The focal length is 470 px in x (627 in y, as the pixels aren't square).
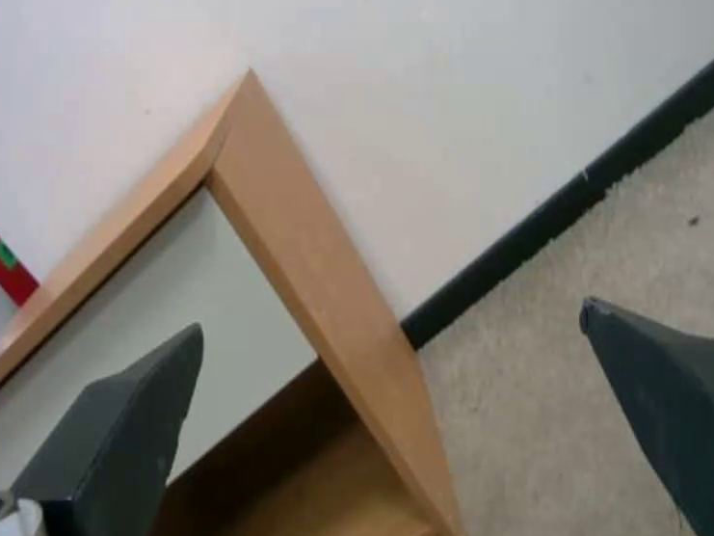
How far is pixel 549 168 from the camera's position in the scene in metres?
0.794

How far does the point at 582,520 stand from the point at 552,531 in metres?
0.033

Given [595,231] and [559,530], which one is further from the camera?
[595,231]

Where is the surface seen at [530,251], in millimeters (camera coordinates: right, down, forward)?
(303, -22, 820)

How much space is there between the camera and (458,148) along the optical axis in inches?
29.87

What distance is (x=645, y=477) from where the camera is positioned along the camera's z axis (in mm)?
492

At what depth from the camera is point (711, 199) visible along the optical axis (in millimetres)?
666

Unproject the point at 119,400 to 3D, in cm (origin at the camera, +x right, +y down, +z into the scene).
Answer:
(-4.7, 2.0, 9.1)

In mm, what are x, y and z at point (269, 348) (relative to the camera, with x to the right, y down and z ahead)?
(-82, 56, 433)

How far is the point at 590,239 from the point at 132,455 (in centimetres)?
79.2

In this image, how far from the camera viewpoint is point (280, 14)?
2.157ft

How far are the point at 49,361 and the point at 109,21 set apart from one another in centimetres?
39.2

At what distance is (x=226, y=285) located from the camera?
0.405 metres

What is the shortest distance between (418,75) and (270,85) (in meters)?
0.222

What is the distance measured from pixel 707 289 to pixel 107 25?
828mm

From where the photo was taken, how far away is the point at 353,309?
0.573 metres

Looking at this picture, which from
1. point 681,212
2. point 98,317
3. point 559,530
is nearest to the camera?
point 98,317

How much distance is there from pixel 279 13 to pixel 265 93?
86 mm

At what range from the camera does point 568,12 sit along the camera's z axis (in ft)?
2.338

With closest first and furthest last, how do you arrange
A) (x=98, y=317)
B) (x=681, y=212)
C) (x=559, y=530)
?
(x=98, y=317), (x=559, y=530), (x=681, y=212)

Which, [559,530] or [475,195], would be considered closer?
[559,530]

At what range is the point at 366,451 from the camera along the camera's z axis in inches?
25.36

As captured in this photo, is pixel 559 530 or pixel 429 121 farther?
pixel 429 121
